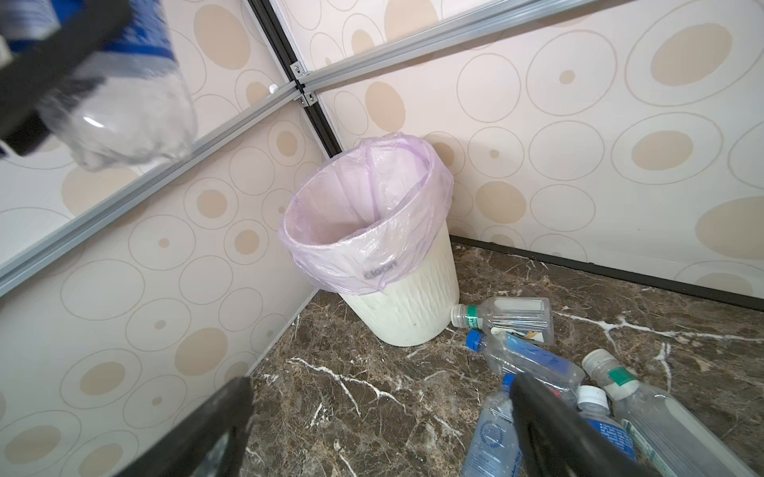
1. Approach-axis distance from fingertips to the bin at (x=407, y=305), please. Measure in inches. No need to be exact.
Approximately 11 in
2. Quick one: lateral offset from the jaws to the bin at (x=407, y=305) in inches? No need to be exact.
2 in to the right
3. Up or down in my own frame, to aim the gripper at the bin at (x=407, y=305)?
Down
